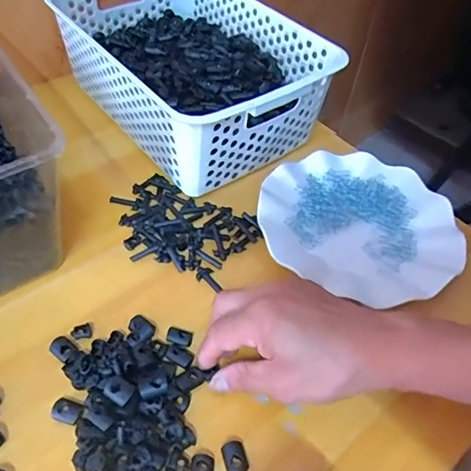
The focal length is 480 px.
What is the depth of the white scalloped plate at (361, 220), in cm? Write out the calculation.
Edges: (260, 189), (464, 266)
True size ≈ 21.2 cm
Size in pixels = √((464 - 260)² + (266 - 189)²) = 218 px
Distance = focal length × true size / size in pixels = 480 × 21.2 / 218 = 46.7 cm
